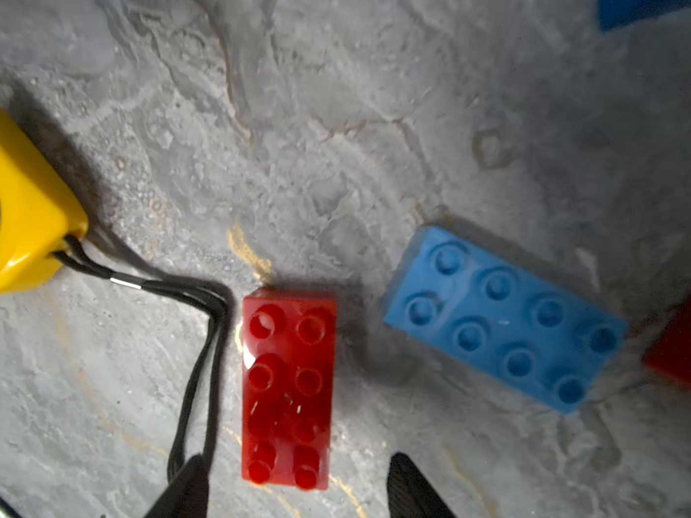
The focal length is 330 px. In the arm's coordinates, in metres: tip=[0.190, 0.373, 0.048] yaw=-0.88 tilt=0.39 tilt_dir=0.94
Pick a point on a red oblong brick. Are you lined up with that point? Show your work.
Red oblong brick: at (287, 388)
Spot straight below the gripper: (308, 440)
Gap right in the image ≈ -0.007 m
Gap up in the image ≈ 0.016 m
Image right, in the arm's axes = (cos(yaw), sin(yaw)) = (cos(-0.88), sin(-0.88)) = (0.637, -0.771)
Image up, in the arm's axes = (-sin(yaw), cos(yaw)) = (0.771, 0.637)
Move = gap right * image right + gap up * image up = -0.007 * (0.637, -0.771) + 0.016 * (0.771, 0.637) = (0.008, 0.016) m
New position = tip + move = (0.190, 0.373) + (0.008, 0.016) = (0.198, 0.389) m
Distance to move = sqrt(0.008^2 + 0.016^2) = 0.018 m
Lined up (within 0.02 m)? 0.018 < 0.02, so yes
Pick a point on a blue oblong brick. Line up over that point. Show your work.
Blue oblong brick: at (501, 315)
Spot straight below the gripper: (308, 440)
Gap right in the image ≈ 0.059 m
Gap up in the image ≈ 0.042 m
Image right, in the arm's axes = (cos(yaw), sin(yaw)) = (cos(-0.88), sin(-0.88)) = (0.637, -0.771)
Image up, in the arm's axes = (-sin(yaw), cos(yaw)) = (0.771, 0.637)
Move = gap right * image right + gap up * image up = 0.059 * (0.637, -0.771) + 0.042 * (0.771, 0.637) = (0.070, -0.019) m
New position = tip + move = (0.190, 0.373) + (0.070, -0.019) = (0.260, 0.354) m
Distance to move = sqrt(0.070^2 + (-0.019)^2) = 0.073 m
Lined up to begin with (within 0.02 m)? 0.073 >= 0.02, so no
